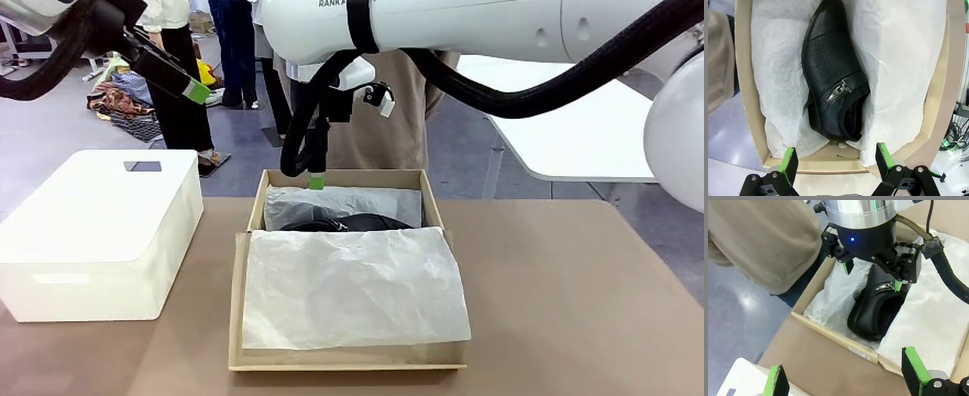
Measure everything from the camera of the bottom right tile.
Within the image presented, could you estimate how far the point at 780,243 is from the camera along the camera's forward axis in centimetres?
58.5

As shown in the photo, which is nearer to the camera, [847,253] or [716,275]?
[847,253]

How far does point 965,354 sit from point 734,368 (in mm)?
544

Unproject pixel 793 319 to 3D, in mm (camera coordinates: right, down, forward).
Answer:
(-126, 61, 597)

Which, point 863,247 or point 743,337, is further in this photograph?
point 743,337

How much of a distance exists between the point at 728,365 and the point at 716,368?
0.520 feet

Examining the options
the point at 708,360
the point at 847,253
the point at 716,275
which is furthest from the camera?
the point at 716,275

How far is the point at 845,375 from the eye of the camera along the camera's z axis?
0.510m

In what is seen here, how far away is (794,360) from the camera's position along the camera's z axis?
21.70 inches

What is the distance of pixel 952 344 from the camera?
0.452 metres

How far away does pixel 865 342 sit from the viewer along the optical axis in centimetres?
52.5

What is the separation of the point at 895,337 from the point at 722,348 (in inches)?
70.52

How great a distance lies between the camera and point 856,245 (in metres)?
0.247

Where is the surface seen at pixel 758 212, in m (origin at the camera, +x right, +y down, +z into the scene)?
(-0.201, -0.216, 0.492)

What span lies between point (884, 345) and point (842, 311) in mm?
135

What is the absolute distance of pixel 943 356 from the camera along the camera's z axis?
0.442m

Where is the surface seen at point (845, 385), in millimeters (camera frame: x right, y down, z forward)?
(18, 214, 500)

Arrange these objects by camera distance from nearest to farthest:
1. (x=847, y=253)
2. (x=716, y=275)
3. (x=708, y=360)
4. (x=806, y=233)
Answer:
(x=847, y=253) → (x=806, y=233) → (x=708, y=360) → (x=716, y=275)

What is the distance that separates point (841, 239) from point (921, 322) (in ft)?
0.908

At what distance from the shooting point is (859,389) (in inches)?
19.26

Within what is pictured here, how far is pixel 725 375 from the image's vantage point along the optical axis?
1.616 metres

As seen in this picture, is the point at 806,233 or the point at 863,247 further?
the point at 806,233

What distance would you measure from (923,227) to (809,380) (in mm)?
557
